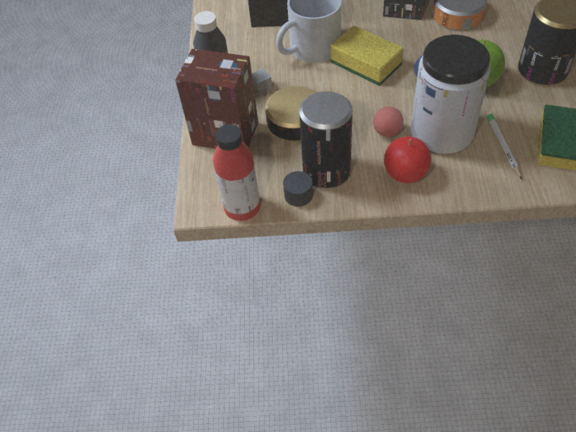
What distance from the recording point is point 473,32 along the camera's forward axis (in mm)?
1049

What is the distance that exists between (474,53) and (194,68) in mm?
359

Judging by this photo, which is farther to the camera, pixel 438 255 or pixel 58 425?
pixel 438 255

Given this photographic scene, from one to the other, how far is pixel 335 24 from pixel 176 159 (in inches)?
36.12

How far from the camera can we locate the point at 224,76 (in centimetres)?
83.4

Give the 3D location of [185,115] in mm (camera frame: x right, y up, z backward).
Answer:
(-141, 138, -888)

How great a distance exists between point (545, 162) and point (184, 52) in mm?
1462

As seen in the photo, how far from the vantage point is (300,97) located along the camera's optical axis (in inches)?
36.72

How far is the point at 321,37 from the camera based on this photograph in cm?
98.9

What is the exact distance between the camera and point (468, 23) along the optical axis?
1.039 metres

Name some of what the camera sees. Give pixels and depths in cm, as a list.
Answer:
- cube (261,81): 97.4 cm
- can (549,42): 90.4 cm

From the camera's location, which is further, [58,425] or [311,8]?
[58,425]

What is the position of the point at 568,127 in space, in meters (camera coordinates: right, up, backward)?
(0.382, 0.120, -0.879)

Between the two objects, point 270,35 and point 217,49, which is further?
point 270,35

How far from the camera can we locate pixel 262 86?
0.981 metres

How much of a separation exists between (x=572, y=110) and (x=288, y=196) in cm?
41.5

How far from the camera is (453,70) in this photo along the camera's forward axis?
79.2cm

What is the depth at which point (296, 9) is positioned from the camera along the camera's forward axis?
40.34 inches
